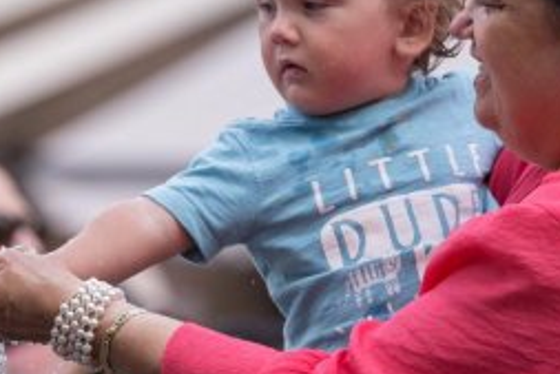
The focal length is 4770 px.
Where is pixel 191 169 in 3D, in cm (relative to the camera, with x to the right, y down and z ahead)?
(-11, -2, 593)

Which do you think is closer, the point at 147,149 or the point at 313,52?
the point at 313,52

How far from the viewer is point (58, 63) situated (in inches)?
767

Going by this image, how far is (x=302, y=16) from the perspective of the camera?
19.7ft

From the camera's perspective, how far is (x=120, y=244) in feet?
18.5

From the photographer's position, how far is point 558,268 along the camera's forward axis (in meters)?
4.79

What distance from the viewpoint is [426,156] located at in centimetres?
592

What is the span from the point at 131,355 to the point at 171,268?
10.8m

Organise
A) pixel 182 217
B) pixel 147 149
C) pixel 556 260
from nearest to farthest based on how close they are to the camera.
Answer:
pixel 556 260
pixel 182 217
pixel 147 149

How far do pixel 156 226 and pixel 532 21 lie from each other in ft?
2.80

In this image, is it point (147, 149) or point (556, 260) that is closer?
point (556, 260)

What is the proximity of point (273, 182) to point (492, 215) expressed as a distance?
3.26ft

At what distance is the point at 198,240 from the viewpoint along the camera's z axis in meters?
5.76

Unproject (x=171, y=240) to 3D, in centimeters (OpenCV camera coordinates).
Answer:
(-13, 6, 575)

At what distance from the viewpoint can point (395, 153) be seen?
5.92m

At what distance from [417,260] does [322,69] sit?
1.05 ft

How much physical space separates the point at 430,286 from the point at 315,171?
93cm

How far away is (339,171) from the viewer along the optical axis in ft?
19.3

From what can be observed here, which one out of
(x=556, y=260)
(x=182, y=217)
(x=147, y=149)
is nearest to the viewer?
(x=556, y=260)

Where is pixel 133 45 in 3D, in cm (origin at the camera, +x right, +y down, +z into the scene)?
(-59, -57, 1924)

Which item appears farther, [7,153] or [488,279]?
[7,153]

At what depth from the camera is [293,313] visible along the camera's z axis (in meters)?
5.93

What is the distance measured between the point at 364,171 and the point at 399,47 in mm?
240
